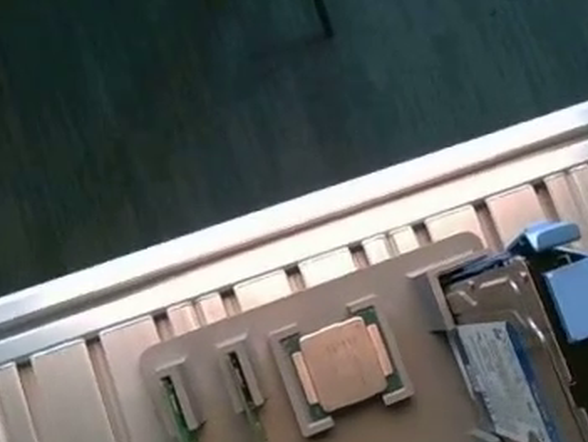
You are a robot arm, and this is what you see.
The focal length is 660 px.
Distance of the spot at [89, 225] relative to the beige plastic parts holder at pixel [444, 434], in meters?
Best guess: 1.001m.
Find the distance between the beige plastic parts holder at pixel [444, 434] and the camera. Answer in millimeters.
The camera is 364mm from the beige plastic parts holder at pixel [444, 434].
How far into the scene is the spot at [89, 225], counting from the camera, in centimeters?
The spot at [89, 225] sits about 124.5cm away.
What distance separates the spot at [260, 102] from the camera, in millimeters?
1298mm or so.
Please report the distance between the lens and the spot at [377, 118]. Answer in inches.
51.0in.
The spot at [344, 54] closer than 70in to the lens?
yes
